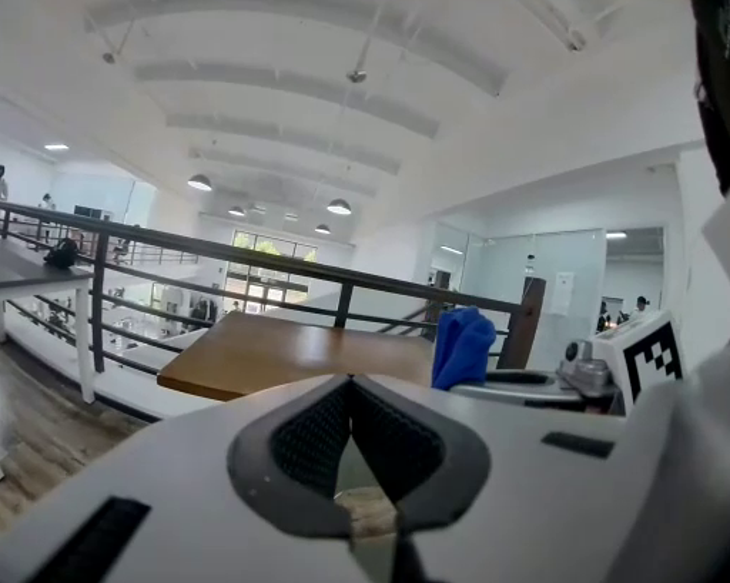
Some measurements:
Query: Which is at a greater distance from the camera, the point at (x=310, y=119) or the point at (x=489, y=291)?
Result: The point at (x=489, y=291)
Query: Could you estimate how far the point at (x=322, y=167) is from the camera, in cm? Roughly is fine. Say it as you would aloud.
Result: Four hundred sixty-four centimetres
Query: Distance from the point at (x=489, y=291) to the point at (x=465, y=161), in cm? Roughly is fine. Say it as you would aloud.
Result: Two hundred sixty-eight centimetres
Query: How far is the point at (x=167, y=121) located from the point at (x=194, y=134), in cm? Roughly is fine. Say it as you would aloud.
Result: Sixty-nine centimetres
Query: Where along the depth axis is the point at (x=518, y=292), counting from the camera, in cm? Roughly is fine. Say it as you would aloud.
Result: Three hundred fifty-eight centimetres
